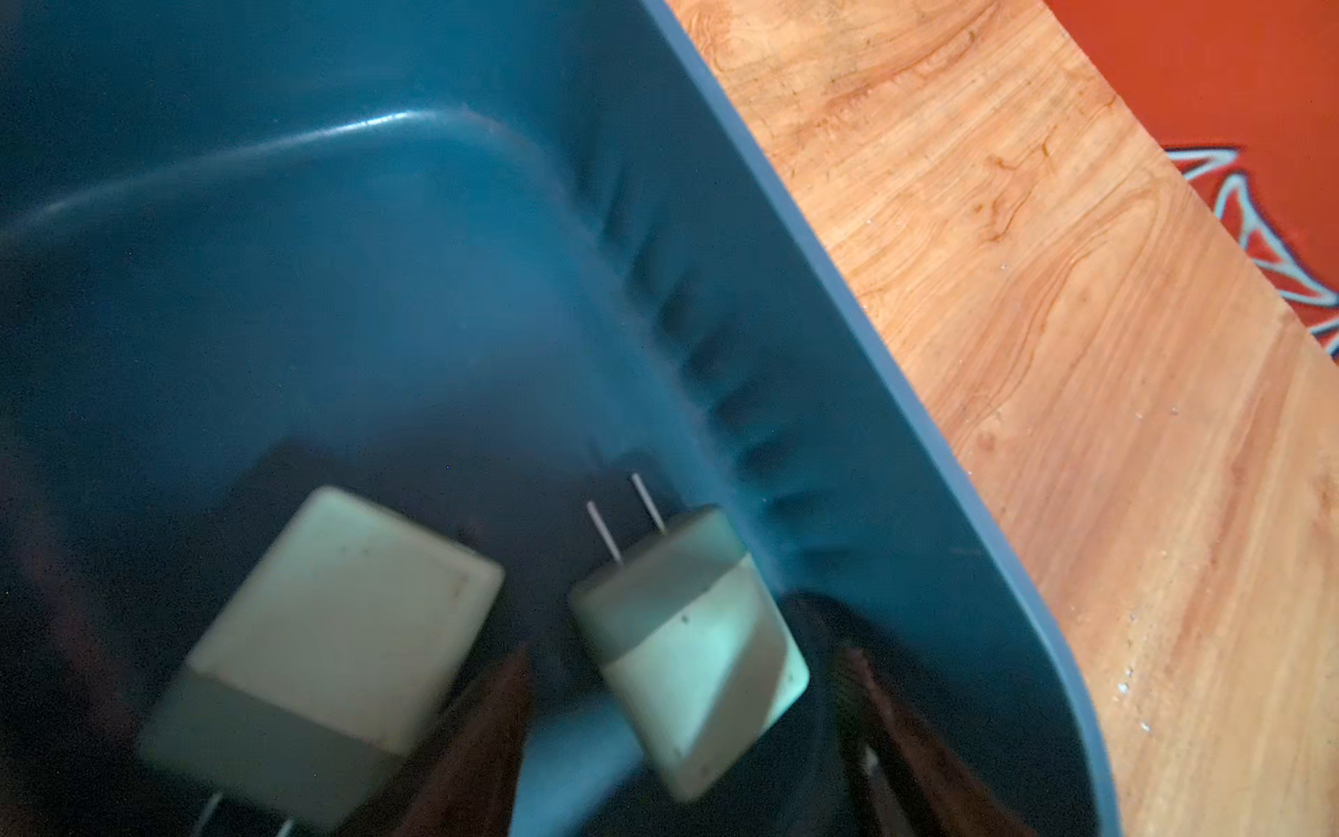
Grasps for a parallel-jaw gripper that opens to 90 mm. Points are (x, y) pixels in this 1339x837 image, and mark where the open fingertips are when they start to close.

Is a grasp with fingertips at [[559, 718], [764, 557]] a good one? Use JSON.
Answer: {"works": true}

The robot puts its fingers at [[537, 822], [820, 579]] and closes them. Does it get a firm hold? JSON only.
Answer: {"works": false, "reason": "blocked"}

